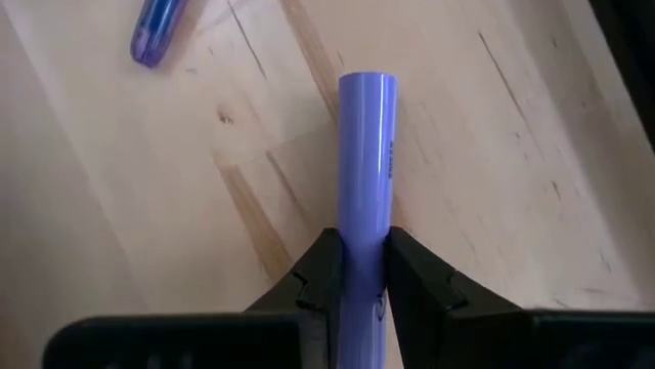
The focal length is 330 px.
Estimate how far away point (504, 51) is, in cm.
11.3
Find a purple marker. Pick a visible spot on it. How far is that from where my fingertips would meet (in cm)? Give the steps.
Where the fingertips would meet: pixel (366, 241), depth ≈ 10.9 cm
Purple marker: pixel (366, 87), depth ≈ 9.0 cm
Forward = object depth - fingertip depth = 9.0 - 10.9 = -1.9 cm
Right of the fingertips ≈ -0.2 cm
Down from the fingertips ≈ -4.5 cm
Total distance = sqrt(forward^2 + right^2 + down^2) = sqrt((-1.9)^2 + (-0.2)^2 + (-4.5)^2) = 4.9 cm
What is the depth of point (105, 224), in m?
0.117
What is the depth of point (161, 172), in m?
0.116
